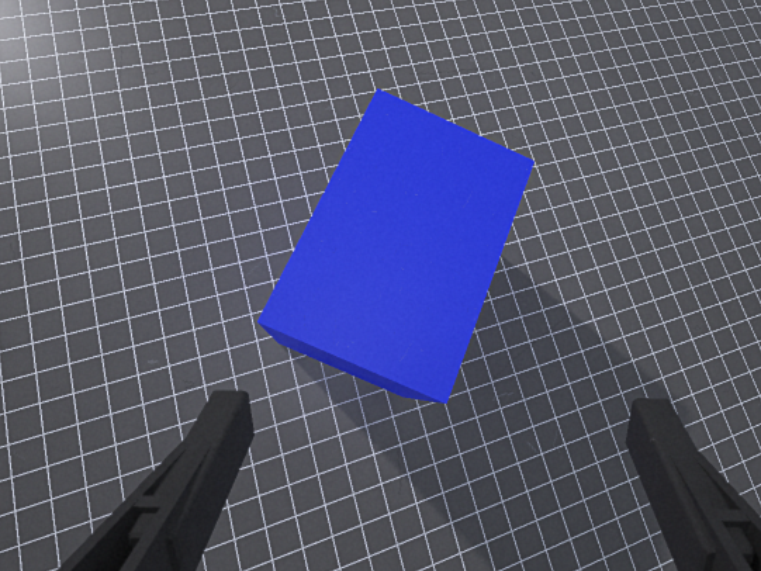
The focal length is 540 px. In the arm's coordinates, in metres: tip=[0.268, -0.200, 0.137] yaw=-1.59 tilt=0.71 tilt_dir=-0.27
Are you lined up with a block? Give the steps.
Block: pixel (400, 251)
Going straight down, the gripper lands at: (370, 398)
Offset right in the image ~ -0.001 m
Offset up in the image ~ 0.047 m
Image right, in the arm's axes = (cos(yaw), sin(yaw)) = (cos(-1.59), sin(-1.59)) = (-0.019, -1.000)
Image up, in the arm's axes = (-sin(yaw), cos(yaw)) = (1.000, -0.019)
Move = offset right * image right + offset up * image up = -0.001 * (-0.019, -1.000) + 0.047 * (1.000, -0.019) = (0.047, 0.000) m
New position = tip + move = (0.268, -0.200) + (0.047, 0.000) = (0.315, -0.200) m
Distance to move = sqrt(0.047**2 + 0.000**2) = 0.047 m
Lined up (within 0.02 m)? 0.047 >= 0.02, so no
